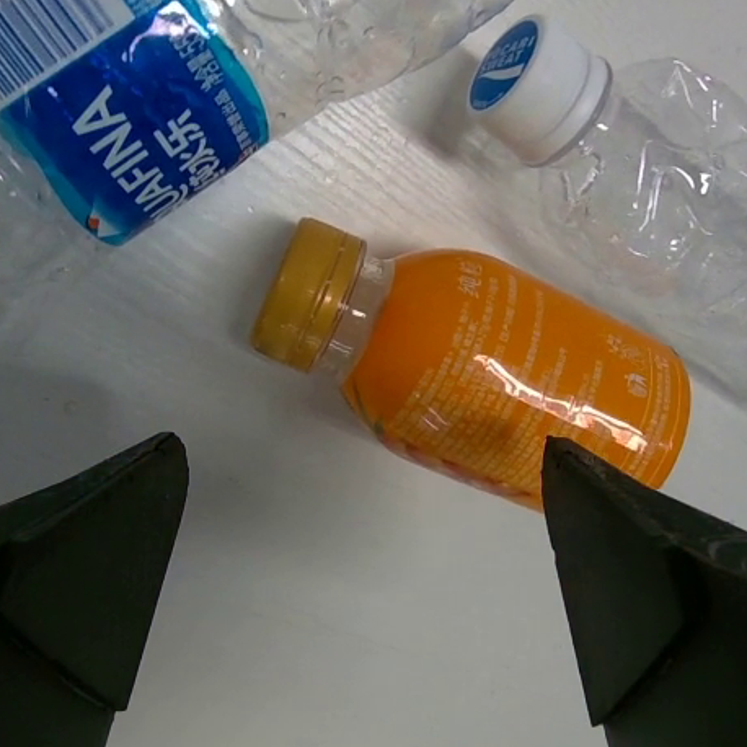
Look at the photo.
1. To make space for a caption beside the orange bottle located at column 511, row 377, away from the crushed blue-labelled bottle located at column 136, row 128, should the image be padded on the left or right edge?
right
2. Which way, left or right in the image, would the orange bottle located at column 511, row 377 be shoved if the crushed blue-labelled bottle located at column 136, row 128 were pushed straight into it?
right
